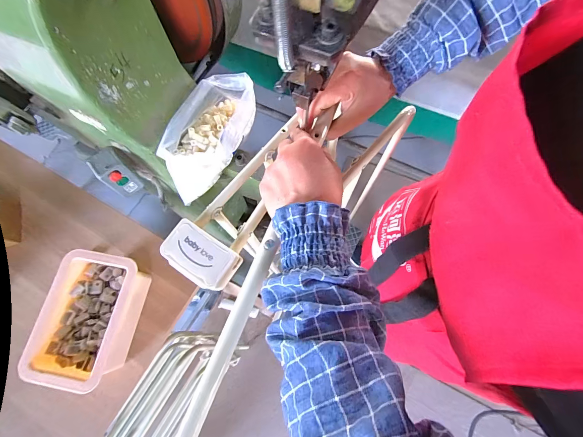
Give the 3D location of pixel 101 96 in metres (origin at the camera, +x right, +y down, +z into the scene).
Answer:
(-0.250, -0.160, 0.378)

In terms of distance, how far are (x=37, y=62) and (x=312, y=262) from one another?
430 mm

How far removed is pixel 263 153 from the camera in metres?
0.380

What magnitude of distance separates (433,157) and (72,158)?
5.587ft

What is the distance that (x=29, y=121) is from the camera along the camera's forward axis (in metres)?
0.446

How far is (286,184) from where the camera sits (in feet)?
0.936

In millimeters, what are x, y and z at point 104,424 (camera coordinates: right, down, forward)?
(-329, 363, 506)

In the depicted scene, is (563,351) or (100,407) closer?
(563,351)

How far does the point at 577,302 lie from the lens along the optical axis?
0.123m

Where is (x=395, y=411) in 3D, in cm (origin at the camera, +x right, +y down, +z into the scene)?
(6.2, 11.6, 17.2)

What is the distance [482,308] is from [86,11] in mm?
456

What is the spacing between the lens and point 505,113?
0.427 ft

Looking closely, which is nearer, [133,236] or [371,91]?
[371,91]

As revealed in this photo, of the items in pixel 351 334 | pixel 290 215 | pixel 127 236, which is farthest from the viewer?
pixel 127 236

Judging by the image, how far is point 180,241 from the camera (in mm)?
337

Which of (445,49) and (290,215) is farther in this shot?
(445,49)

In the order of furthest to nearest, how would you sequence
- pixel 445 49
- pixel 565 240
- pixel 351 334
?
pixel 445 49 > pixel 351 334 > pixel 565 240

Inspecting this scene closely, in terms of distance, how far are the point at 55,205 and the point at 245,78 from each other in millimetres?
507

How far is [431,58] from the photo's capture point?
1.071 ft

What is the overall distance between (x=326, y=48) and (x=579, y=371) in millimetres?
214

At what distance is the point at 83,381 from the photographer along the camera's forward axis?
17.47 inches

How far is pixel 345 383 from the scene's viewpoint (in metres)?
0.193

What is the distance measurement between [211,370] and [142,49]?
42.8cm
